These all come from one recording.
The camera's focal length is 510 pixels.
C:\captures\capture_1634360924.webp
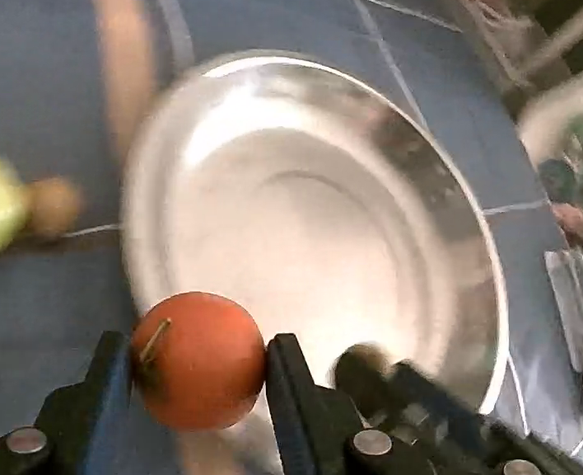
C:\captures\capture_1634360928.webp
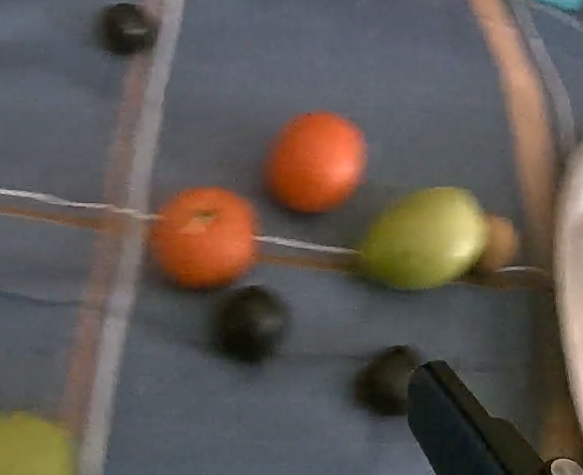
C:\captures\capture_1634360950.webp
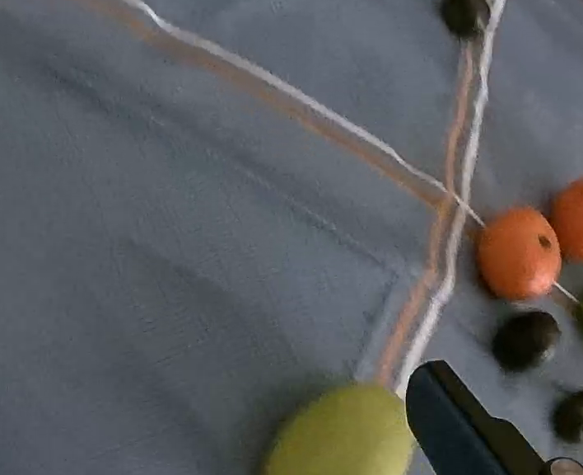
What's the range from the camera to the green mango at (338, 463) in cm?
13 cm.
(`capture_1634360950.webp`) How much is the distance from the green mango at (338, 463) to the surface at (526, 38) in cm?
23 cm.
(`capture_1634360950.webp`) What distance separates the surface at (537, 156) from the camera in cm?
23 cm.
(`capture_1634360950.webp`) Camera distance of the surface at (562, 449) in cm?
21 cm.
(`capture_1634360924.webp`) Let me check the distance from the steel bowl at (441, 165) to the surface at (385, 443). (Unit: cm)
26 cm.
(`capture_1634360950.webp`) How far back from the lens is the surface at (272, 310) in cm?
16 cm.
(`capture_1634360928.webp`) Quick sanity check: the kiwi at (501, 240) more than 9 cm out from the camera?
Yes.
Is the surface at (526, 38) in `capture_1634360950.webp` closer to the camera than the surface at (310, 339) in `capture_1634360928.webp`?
No.
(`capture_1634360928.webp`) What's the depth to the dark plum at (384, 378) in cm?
18 cm.
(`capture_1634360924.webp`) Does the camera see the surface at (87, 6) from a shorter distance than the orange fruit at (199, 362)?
No.
